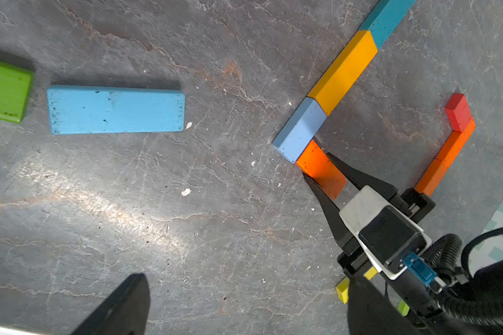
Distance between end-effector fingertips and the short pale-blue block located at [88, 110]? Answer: 5.9 inches
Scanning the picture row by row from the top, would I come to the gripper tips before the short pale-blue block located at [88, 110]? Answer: no
